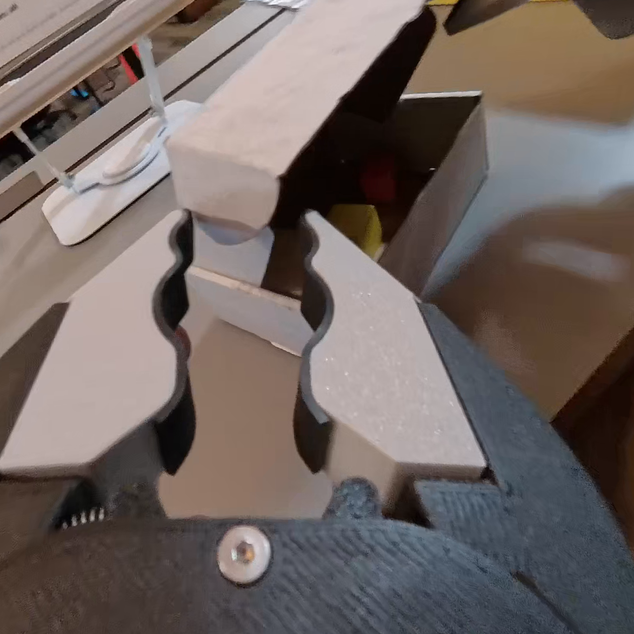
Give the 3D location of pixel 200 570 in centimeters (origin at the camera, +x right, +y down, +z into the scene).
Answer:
(-1.4, 2.8, 5.2)

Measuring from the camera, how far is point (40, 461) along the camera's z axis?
0.202 ft

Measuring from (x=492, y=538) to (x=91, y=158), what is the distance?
0.611m

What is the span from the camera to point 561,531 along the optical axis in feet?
0.218

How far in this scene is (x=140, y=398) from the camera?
0.235ft

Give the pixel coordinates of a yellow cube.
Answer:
(356,227)

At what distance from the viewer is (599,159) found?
24.9 centimetres

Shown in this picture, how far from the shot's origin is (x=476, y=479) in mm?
71

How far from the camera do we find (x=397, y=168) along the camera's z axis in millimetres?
277

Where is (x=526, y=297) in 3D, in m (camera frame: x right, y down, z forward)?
(0.092, -0.013, 0.217)

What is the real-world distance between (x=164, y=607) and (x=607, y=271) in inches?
8.74

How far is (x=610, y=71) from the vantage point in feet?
0.936

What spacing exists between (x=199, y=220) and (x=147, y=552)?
11.0cm

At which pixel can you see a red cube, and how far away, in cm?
(379, 180), 26.3 cm

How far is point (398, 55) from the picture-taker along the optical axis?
0.669 ft

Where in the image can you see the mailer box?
(440, 166)
